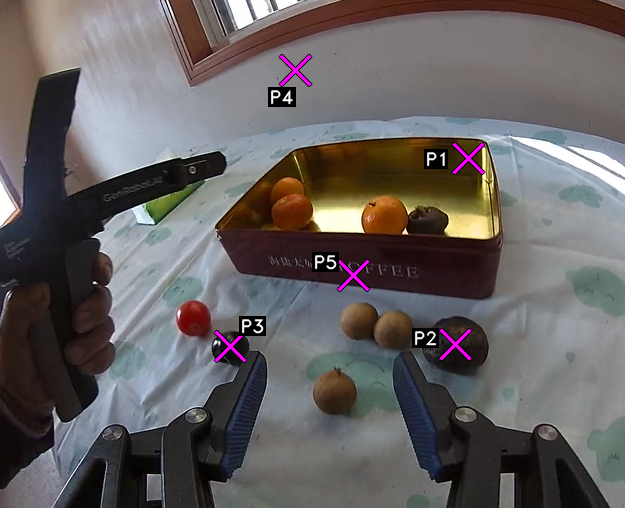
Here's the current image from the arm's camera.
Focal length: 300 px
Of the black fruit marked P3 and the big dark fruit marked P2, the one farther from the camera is the black fruit.
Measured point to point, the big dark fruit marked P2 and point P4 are 76.5 centimetres apart.
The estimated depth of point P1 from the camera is 27.7 centimetres.
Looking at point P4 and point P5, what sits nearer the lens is point P5.
